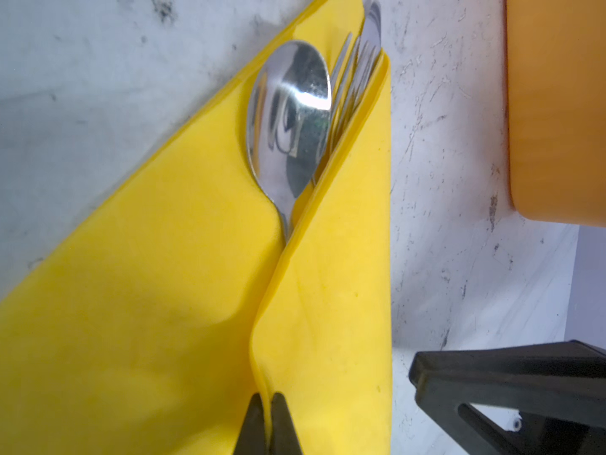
Determine the lateral and vertical displacement of the end effector required to align it with the shiny silver metal utensils in the end effector's frame. Report lengths in millimeters.
Roughly 7mm to the right and 82mm up.
would 84mm of forward travel leave the gripper short of the shiny silver metal utensils
nope
